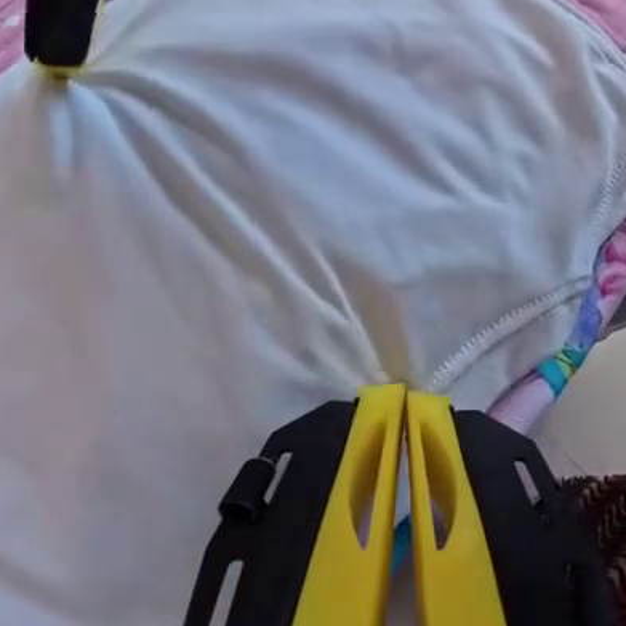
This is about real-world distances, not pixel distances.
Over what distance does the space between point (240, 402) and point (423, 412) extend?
6.6 centimetres

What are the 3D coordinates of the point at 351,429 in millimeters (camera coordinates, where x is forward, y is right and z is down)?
(102, 8, 27)

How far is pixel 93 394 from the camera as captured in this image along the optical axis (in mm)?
146

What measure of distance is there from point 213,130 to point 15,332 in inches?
4.26

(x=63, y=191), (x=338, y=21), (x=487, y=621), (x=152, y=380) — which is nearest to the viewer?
(x=487, y=621)

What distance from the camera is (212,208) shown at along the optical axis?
165mm

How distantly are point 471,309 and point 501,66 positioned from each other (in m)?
0.124

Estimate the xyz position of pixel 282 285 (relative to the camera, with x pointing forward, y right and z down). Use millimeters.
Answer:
(157, -11, -9)

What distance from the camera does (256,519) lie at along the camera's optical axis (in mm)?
80

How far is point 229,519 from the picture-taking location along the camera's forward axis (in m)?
0.081

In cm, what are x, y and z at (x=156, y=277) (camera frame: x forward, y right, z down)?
(15.7, -5.5, -1.3)

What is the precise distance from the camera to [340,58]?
0.192 m

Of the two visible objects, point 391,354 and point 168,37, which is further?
point 168,37

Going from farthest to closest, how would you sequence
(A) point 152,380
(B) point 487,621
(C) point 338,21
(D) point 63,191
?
(C) point 338,21
(D) point 63,191
(A) point 152,380
(B) point 487,621

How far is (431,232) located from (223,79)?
11.6 centimetres

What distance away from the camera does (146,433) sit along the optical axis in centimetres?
14.3

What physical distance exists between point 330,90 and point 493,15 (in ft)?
0.361

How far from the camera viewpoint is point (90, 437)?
14.2 cm

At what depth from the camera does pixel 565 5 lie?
21.0 cm

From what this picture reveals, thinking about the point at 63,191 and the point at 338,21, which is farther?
the point at 338,21

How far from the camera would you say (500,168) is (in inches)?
7.00

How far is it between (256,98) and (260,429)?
0.135 m

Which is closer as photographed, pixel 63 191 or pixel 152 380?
pixel 152 380
